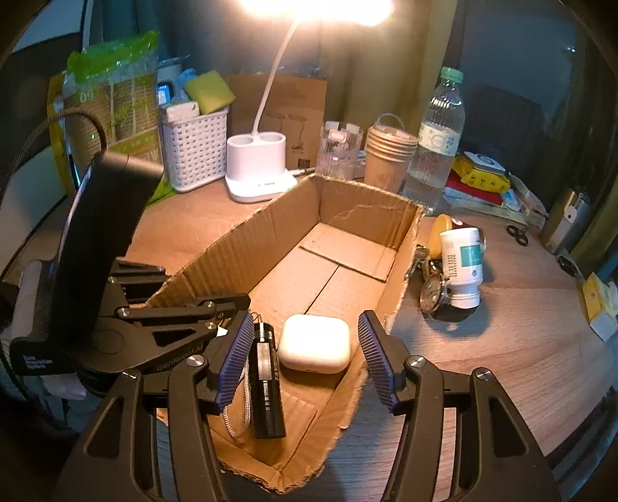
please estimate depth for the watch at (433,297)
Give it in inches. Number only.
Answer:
7.8
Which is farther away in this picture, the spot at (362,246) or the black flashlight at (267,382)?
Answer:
spot at (362,246)
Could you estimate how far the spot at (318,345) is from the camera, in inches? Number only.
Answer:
6.1
